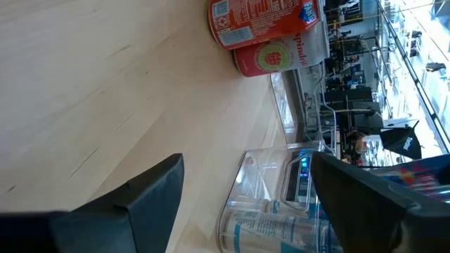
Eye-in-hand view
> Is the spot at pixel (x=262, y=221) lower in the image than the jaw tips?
yes
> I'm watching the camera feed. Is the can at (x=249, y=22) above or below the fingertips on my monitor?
above
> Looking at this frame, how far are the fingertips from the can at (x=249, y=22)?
192 millimeters
